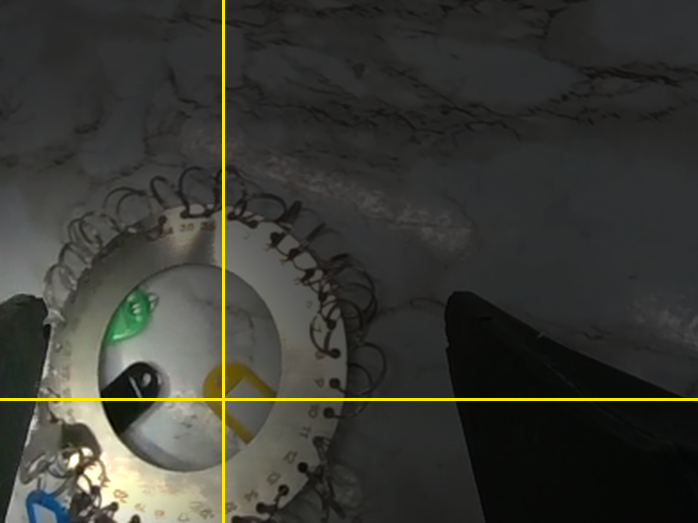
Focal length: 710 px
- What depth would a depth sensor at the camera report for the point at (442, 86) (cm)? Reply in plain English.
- The point at (442, 86) sits 28.7 cm from the camera.
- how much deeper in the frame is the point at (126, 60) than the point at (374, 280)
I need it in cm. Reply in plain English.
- The depth of the point at (126, 60) exceeds that of the point at (374, 280) by 4.6 cm.
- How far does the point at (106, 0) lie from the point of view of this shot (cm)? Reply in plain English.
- In this image, the depth of the point at (106, 0) is roughly 33.9 cm.
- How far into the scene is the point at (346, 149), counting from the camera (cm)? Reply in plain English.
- The point at (346, 149) appears at a camera distance of 29.5 cm.
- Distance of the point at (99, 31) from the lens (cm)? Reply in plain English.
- Measured from the camera, the point at (99, 31) is 33.7 cm away.
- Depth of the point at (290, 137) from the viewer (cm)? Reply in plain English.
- The point at (290, 137) appears at a camera distance of 30.2 cm.
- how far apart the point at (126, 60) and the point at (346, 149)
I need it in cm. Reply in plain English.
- In the real scene, the point at (126, 60) and the point at (346, 149) are separated by 12.5 cm, point to point.
